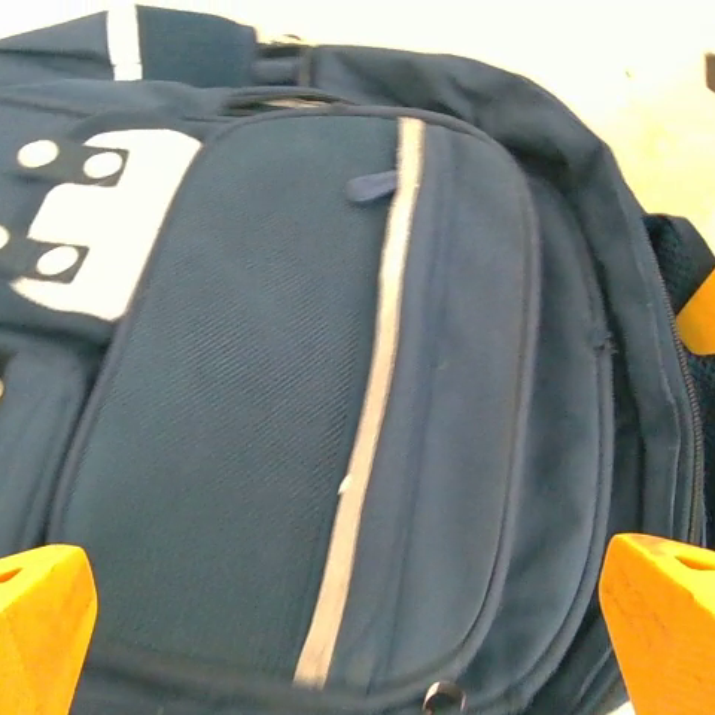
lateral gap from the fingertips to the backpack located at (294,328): 2.0 centimeters to the left.
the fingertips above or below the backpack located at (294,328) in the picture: Below.
